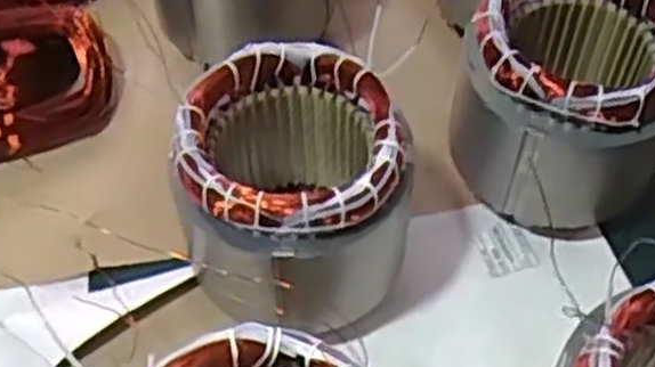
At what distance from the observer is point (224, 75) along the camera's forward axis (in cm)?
59.9

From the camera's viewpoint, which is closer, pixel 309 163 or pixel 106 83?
pixel 309 163

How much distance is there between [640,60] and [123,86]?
40.9 cm

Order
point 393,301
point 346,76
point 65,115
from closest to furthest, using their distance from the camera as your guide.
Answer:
1. point 346,76
2. point 393,301
3. point 65,115

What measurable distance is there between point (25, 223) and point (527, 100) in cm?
40.0

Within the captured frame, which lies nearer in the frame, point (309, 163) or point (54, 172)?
point (309, 163)

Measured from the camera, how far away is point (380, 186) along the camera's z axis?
0.542 meters

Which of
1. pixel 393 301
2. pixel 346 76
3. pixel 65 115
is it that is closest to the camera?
pixel 346 76

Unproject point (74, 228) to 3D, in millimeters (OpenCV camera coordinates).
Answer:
(-199, 35, 714)

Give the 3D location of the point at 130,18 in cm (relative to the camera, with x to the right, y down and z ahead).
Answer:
(-19.0, -15.9, 87.6)

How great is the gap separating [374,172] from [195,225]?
0.380 feet

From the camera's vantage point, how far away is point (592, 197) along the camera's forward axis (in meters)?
0.654

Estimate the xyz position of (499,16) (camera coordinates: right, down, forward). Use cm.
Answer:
(11.8, -11.5, 62.7)

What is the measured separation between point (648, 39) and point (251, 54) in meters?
0.279

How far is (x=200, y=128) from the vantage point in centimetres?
57.5

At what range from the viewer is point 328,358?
0.472m

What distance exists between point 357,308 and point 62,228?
245mm

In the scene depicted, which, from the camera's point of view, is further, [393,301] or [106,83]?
[106,83]

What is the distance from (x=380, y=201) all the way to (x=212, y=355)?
0.478 feet

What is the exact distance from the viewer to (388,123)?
1.845ft

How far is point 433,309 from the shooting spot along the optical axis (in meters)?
0.669

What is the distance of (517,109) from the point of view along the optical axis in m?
0.607

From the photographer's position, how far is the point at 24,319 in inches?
26.25
